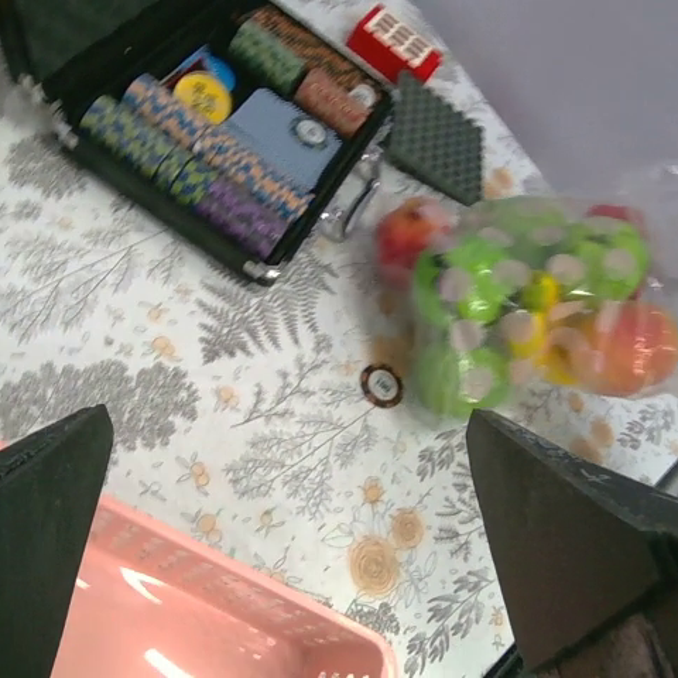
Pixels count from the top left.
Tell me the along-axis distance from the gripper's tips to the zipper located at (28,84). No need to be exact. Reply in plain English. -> Along where the gripper points, the separation between its tips and the zipper located at (28,84) is 33cm.
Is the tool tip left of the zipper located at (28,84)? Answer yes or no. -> no
